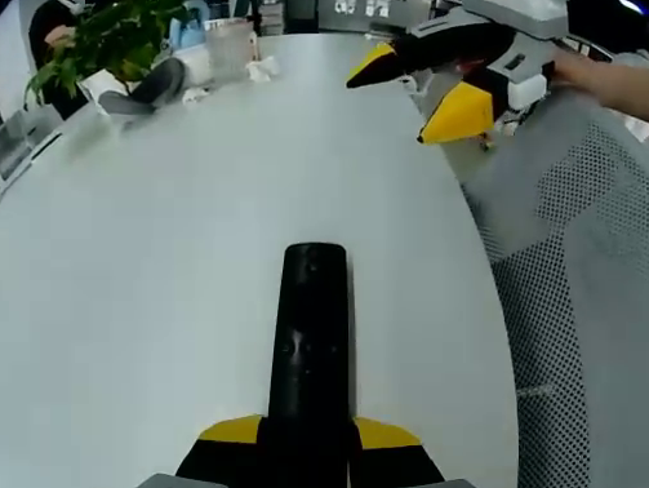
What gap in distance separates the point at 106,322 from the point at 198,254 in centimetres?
8.8

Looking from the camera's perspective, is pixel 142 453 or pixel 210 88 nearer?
pixel 142 453

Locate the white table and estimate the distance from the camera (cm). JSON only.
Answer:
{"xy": [143, 274], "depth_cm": 17.2}

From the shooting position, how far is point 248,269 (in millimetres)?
176

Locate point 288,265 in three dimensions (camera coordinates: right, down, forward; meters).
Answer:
(-0.020, 0.012, 0.151)

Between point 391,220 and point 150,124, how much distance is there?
0.419 metres

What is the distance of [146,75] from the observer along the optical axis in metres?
0.390

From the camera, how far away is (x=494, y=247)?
0.673 ft

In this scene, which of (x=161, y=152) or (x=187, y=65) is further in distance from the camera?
(x=187, y=65)

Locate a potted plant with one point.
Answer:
(111, 32)

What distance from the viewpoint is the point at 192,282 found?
169 mm

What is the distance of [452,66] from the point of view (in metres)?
0.169

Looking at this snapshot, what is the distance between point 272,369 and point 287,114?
12.61 inches

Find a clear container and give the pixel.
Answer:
(229,47)

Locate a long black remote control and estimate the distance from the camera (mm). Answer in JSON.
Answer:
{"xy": [311, 364], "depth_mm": 113}

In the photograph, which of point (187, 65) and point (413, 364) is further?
point (187, 65)

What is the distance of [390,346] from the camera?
0.144 meters

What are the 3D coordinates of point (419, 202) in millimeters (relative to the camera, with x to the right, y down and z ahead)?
(82, -37, 224)

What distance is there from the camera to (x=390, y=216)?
21.0cm

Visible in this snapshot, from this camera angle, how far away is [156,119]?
37.2 centimetres

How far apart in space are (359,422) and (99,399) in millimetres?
163
